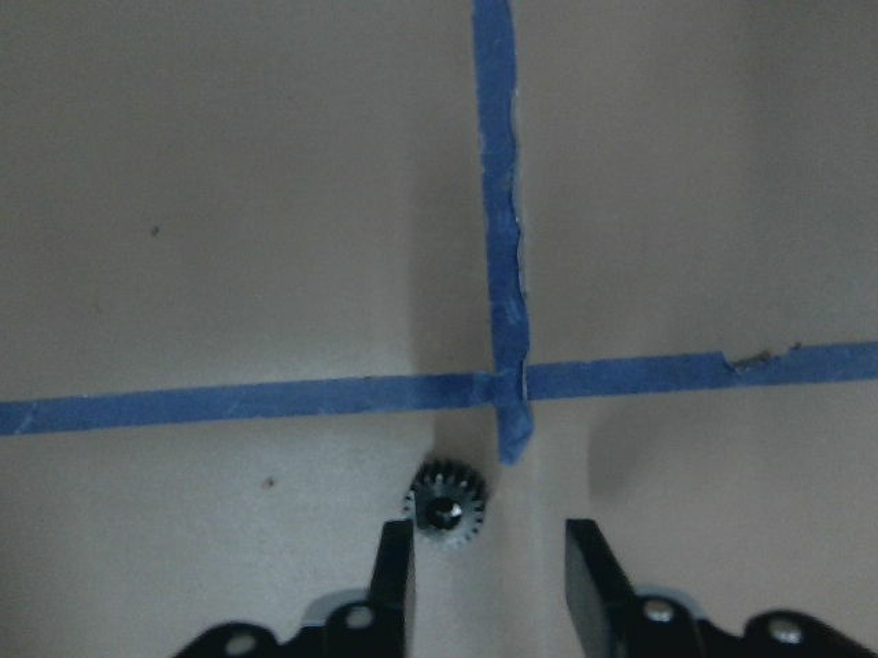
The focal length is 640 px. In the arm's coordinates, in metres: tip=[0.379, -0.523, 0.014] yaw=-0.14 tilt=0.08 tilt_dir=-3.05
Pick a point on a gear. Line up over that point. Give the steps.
Gear: at (446, 496)
Spot straight below the gripper: (489, 524)
Error right in the picture ≈ -0.011 m
Error up in the picture ≈ 0.009 m
Picture right, in the arm's axes = (cos(yaw), sin(yaw)) = (cos(-0.14), sin(-0.14)) = (0.990, -0.140)
Picture up, in the arm's axes = (-sin(yaw), cos(yaw)) = (0.140, 0.990)
Move = error right × picture right + error up × picture up = -0.011 × (0.990, -0.140) + 0.009 × (0.140, 0.990) = (-0.010, 0.010) m
Target = tip + move = (0.379, -0.523) + (-0.010, 0.010) = (0.369, -0.513) m
Distance to move = √((-0.010)² + 0.010²) = 0.014 m
Lined up before the move (within 0.02 m)? 0.014 < 0.02, so yes
